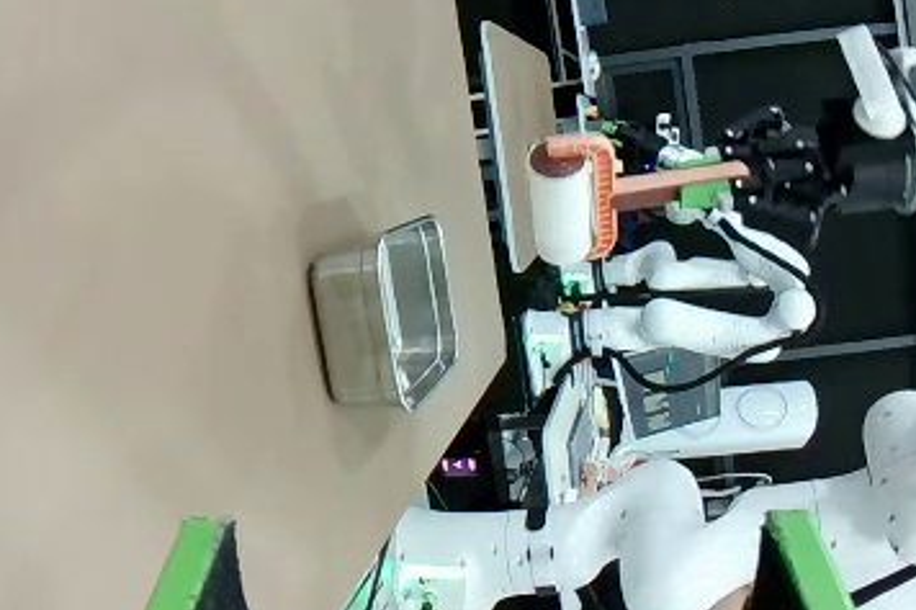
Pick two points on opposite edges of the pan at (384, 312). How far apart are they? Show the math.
Real span ≈ 11.1 cm
Opposite edges: (374, 241), (394, 404)
Span in pixels = √((394 - 374)² + (404 - 241)²) = 164 px
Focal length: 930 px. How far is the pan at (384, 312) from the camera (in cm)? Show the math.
Distance from the camera = focal length · real span / span in pixels = 930 · 11.1 / 164 = 62.9 cm
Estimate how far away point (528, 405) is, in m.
2.095
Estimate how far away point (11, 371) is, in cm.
32.0
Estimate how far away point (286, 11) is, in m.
0.636
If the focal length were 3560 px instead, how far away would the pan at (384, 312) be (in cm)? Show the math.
Distance from the camera = focal length · real span / span in pixels = 3560 · 11.1 / 164 = 241.0 cm
